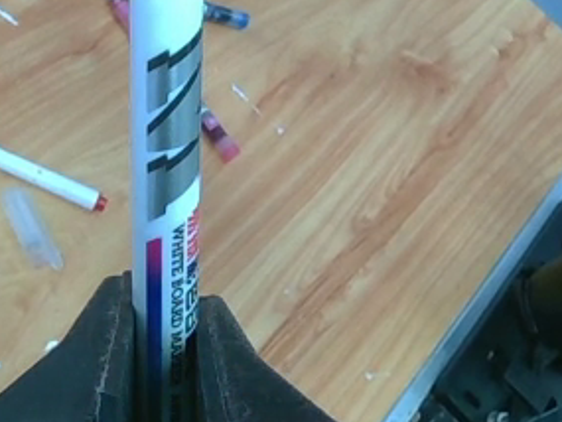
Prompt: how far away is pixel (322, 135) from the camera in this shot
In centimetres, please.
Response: approx. 46.6 centimeters

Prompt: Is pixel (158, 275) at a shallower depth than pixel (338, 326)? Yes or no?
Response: yes

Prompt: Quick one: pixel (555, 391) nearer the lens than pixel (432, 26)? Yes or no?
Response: yes

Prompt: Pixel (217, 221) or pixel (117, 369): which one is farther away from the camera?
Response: pixel (217, 221)

